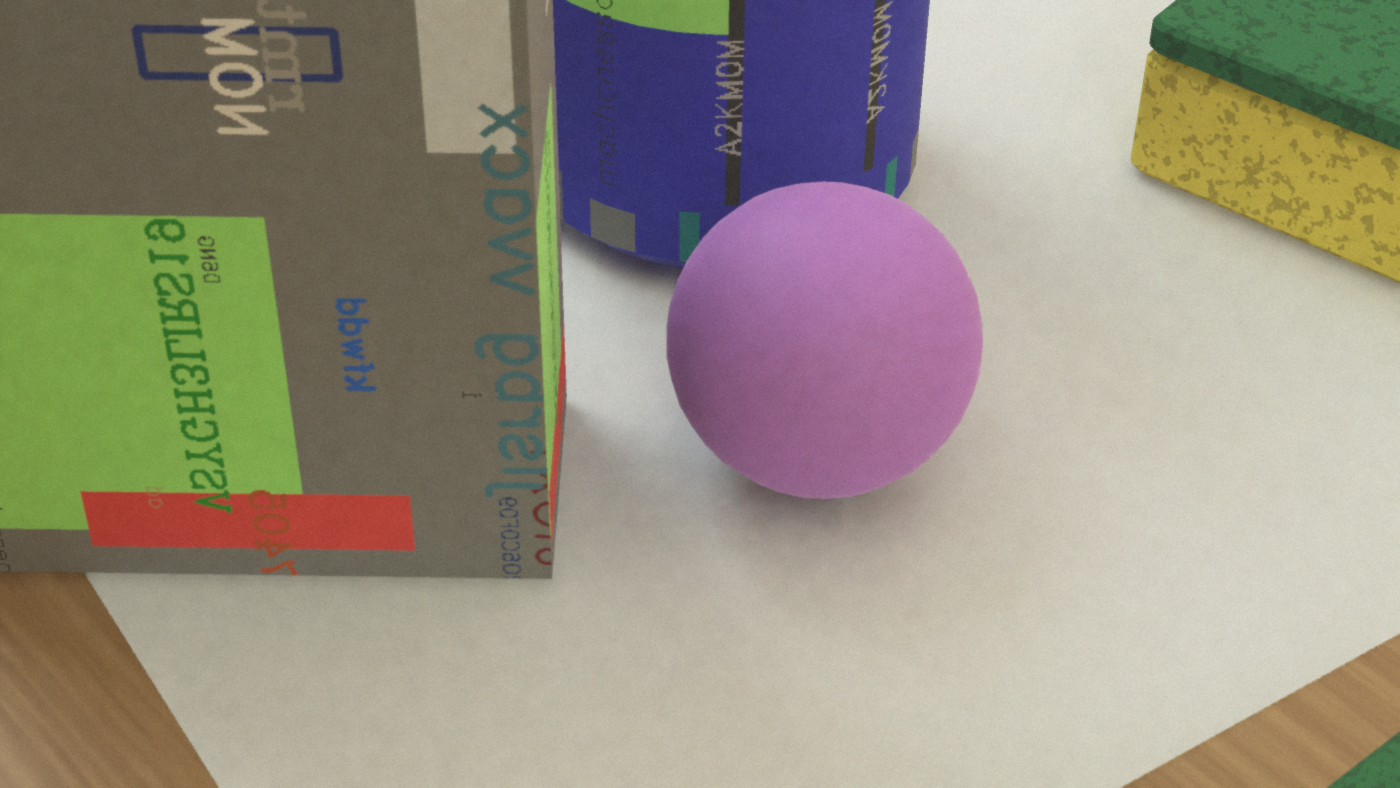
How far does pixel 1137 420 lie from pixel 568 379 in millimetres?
88

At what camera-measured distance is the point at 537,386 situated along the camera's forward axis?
30.3 cm

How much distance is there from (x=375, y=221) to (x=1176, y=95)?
0.526ft

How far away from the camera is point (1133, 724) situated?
30.8 centimetres

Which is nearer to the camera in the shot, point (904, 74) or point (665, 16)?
point (665, 16)

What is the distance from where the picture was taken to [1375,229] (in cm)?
37.6

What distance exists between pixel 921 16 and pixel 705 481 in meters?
0.085

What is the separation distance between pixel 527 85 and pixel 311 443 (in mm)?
65

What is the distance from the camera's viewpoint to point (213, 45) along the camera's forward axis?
10.59 inches

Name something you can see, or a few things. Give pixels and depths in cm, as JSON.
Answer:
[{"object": "ball", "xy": [824, 340], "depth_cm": 31.0}]

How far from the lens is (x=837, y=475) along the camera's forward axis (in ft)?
1.050

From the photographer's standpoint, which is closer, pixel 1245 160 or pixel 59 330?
pixel 59 330

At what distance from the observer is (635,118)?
35.8 centimetres

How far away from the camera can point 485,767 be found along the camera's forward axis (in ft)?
0.989

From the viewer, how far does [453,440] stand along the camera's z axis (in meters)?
0.309

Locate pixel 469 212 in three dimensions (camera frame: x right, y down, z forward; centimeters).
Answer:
(-2.8, -2.2, 28.5)

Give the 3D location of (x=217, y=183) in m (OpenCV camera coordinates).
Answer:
(-0.059, -0.026, 0.282)
